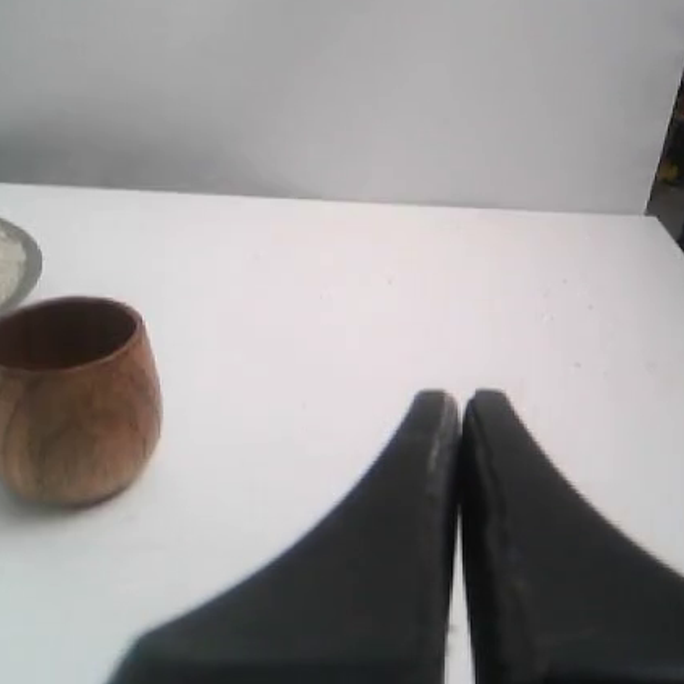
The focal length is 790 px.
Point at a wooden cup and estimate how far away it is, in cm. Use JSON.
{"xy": [70, 398], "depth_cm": 32.9}
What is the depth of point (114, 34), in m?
0.67
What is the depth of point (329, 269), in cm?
59.2
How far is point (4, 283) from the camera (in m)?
0.47
